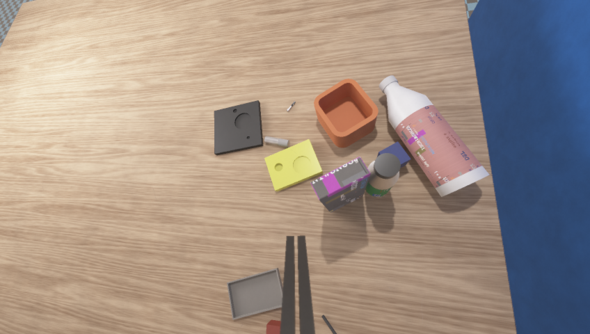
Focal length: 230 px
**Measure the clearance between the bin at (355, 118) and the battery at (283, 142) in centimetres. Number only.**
7.0

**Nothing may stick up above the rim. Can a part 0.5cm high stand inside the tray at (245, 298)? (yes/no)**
Yes.

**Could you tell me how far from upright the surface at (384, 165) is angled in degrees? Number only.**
90

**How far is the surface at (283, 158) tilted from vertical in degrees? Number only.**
90

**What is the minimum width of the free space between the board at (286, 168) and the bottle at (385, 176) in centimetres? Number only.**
7.5

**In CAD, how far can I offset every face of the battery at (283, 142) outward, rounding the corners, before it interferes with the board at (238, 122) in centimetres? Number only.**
0.6

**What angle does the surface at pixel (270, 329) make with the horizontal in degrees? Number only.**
1

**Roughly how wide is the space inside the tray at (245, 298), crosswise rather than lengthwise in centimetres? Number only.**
5.4

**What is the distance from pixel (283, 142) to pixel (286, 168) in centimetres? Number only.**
5.4

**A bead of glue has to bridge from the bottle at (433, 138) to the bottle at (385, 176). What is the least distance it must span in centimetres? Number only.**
5.0

